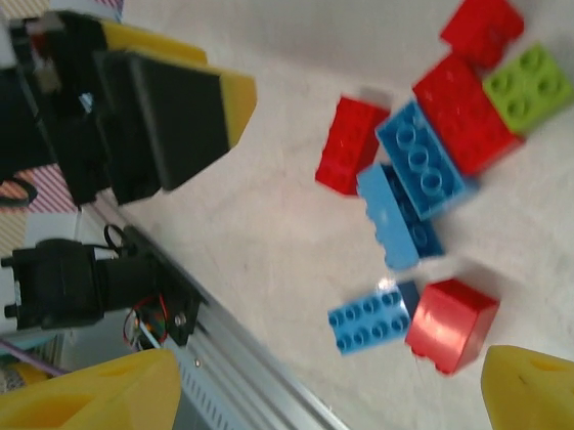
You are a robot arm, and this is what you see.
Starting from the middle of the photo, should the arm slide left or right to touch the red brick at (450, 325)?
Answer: right
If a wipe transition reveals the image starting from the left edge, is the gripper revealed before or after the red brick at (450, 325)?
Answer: before
